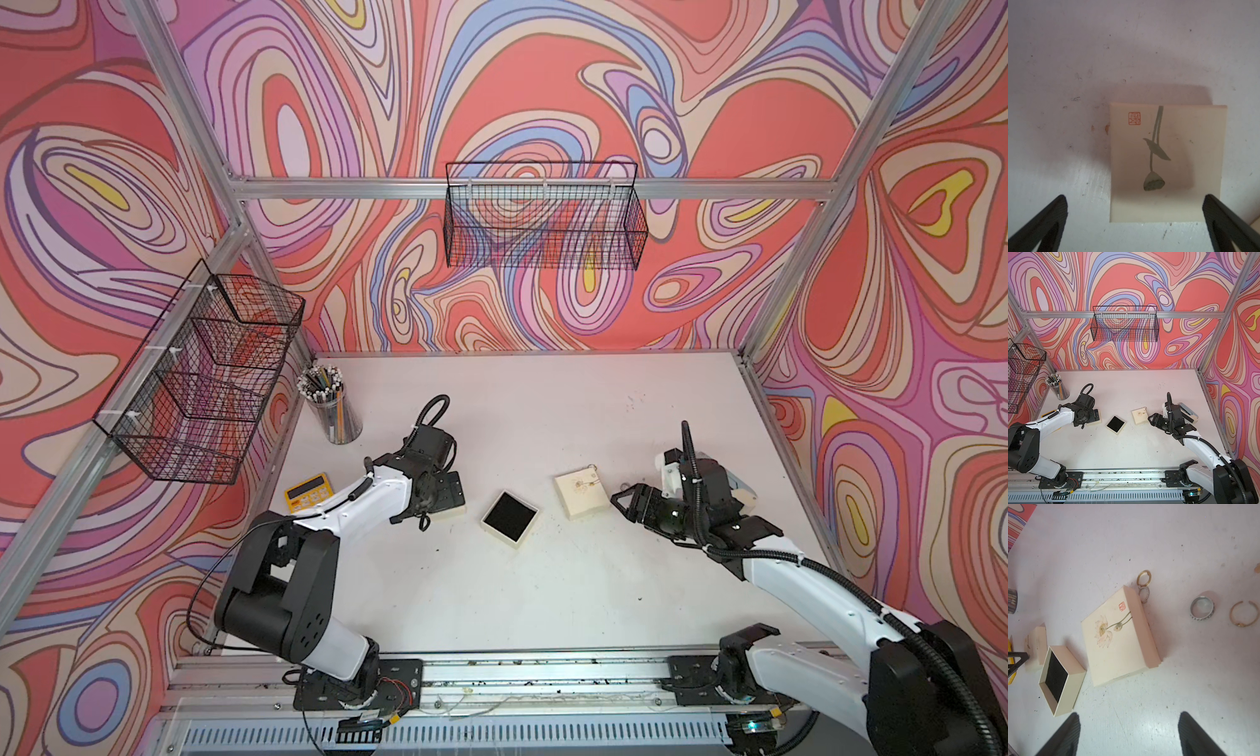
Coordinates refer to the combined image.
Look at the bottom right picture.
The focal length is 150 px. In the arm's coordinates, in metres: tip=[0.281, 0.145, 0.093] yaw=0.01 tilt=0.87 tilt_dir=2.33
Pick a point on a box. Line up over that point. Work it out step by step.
Box: at (1074, 687)
Going straight down, the gripper lands at: (1180, 694)
Offset right in the picture ≈ -0.179 m
Offset up in the picture ≈ -0.013 m, after correcting for the viewing angle (in raw pixels, the point is above the landing spot)
Picture right, in the arm's axes = (cos(yaw), sin(yaw)) = (cos(0.01), sin(0.01)) = (1.000, 0.010)
Picture up, in the arm's axes = (-sin(yaw), cos(yaw)) = (-0.010, 1.000)
Move = offset right * picture right + offset up * picture up = -0.179 * (1.000, 0.010) + (-0.013) * (-0.010, 1.000) = (-0.179, -0.015) m
Goal = tip + move = (0.281, 0.145) + (-0.179, -0.015) = (0.102, 0.130) m
Length of the move = sqrt((-0.179)^2 + (-0.015)^2) = 0.180 m
Lined up already (within 0.02 m)? 0.180 >= 0.02, so no
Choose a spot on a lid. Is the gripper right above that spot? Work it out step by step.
Lid: at (1118, 640)
Going straight down, the gripper lands at: (1180, 694)
Offset right in the picture ≈ -0.057 m
Offset up in the picture ≈ 0.055 m
Picture right, in the arm's axes = (cos(yaw), sin(yaw)) = (cos(0.01), sin(0.01)) = (1.000, 0.010)
Picture up, in the arm's axes = (-sin(yaw), cos(yaw)) = (-0.010, 1.000)
Move = offset right * picture right + offset up * picture up = -0.057 * (1.000, 0.010) + 0.055 * (-0.010, 1.000) = (-0.058, 0.054) m
Goal = tip + move = (0.281, 0.145) + (-0.058, 0.054) = (0.223, 0.199) m
Length of the move = sqrt((-0.058)^2 + 0.054^2) = 0.079 m
Lined up (within 0.02 m)? 0.079 >= 0.02, so no
